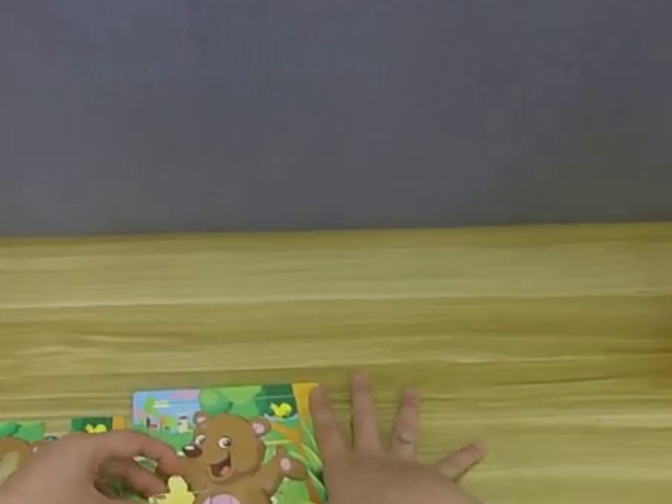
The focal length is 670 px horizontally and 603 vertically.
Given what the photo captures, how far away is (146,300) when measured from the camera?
569mm

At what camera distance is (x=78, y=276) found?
0.58 meters

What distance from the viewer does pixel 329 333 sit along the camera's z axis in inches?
22.48

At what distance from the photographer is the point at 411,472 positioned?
0.41 metres

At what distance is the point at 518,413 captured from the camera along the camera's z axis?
535 millimetres

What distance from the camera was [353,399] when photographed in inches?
20.22

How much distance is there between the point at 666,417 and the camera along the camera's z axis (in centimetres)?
55.1

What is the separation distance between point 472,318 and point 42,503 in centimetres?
39.7

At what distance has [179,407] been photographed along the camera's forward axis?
494 mm

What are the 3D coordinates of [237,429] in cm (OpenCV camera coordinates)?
(-7.3, 14.9, 49.1)

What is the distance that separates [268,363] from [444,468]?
0.532ft

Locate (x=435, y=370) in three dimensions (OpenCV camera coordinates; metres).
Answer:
(0.079, 0.108, 0.560)

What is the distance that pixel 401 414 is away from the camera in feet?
1.66

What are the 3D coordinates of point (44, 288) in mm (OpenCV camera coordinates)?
(-259, 35, 562)
